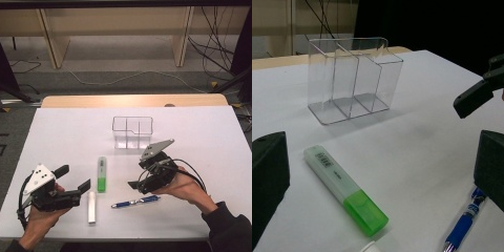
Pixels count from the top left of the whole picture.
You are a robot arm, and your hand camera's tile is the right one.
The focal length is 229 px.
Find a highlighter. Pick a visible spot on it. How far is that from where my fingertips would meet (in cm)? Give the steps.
Where the fingertips would meet: at (383, 141), depth ≈ 11.4 cm
Highlighter: at (346, 189), depth ≈ 22.4 cm
Ahead = object depth - fingertip depth = 22.4 - 11.4 = 11.0 cm
Right of the fingertips ≈ -2.8 cm
Down from the fingertips ≈ 5.5 cm
Total distance = sqrt(ahead^2 + right^2 + down^2) = sqrt(11.0^2 + (-2.8)^2 + 5.5^2) = 12.6 cm
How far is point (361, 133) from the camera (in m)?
0.32
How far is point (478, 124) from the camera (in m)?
0.40
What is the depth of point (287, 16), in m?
1.61
